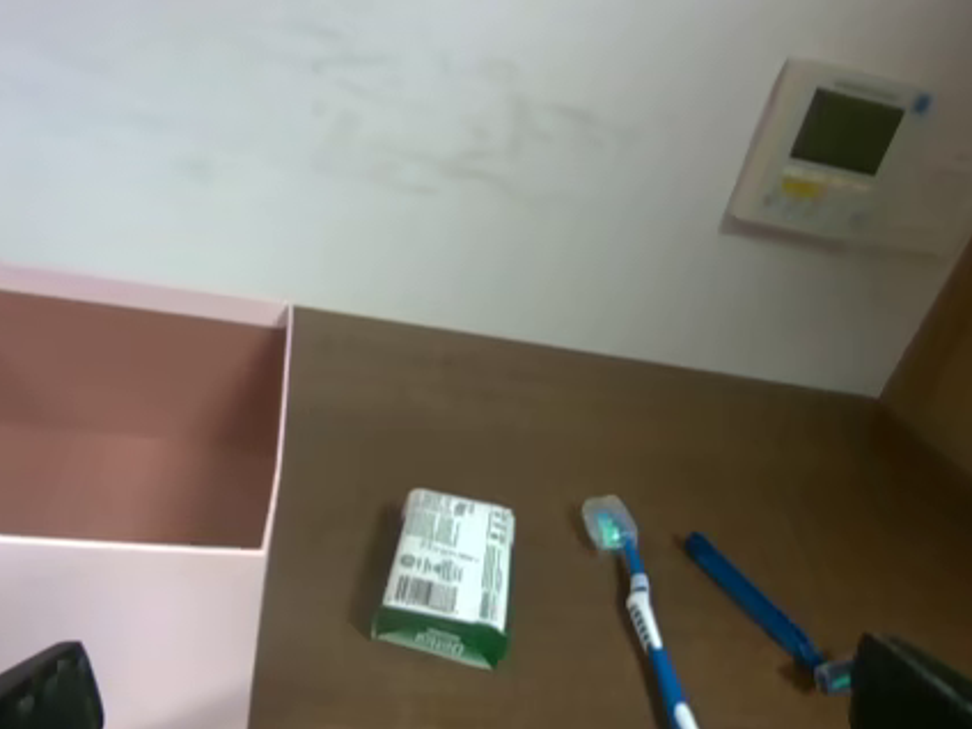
Prompt: My fingers vs the box at (5, 422): how far apart, left to right?
Response: left 9.5 in

Prompt: how far do the fingers have to go forward to get to the box at (5, 422)
Response: 11.1 in

